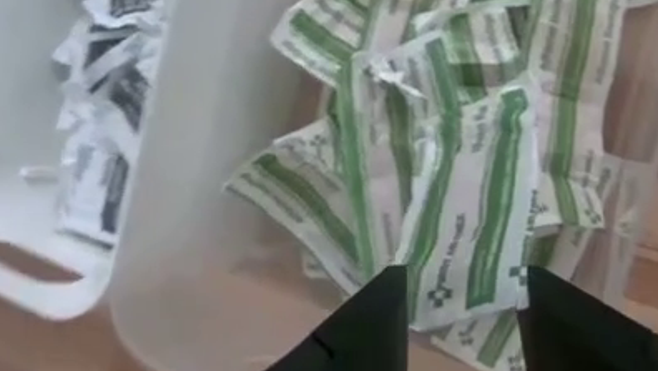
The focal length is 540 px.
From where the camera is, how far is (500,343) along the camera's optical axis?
0.176m

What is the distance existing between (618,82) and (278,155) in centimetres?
11.9

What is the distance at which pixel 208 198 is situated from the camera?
19.4 centimetres

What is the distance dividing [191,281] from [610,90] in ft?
0.519

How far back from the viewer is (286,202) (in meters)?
0.195

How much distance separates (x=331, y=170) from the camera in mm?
184

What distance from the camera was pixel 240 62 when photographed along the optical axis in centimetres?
19.3

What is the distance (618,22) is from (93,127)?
0.218m

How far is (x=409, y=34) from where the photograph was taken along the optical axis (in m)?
0.178

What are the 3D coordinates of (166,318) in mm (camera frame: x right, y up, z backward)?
(-51, -43, -184)

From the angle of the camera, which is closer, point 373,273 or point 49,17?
point 373,273

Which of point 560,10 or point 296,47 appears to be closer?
point 560,10

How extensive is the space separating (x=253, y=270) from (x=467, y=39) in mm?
137

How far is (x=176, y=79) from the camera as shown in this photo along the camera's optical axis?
0.573 feet

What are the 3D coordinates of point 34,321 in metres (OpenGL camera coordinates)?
(-0.155, -0.073, -0.313)

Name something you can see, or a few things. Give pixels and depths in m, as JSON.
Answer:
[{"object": "green-striped packet", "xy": [471, 210], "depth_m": 0.158}]

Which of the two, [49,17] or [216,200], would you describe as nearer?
[216,200]

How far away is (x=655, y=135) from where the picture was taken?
0.170 meters
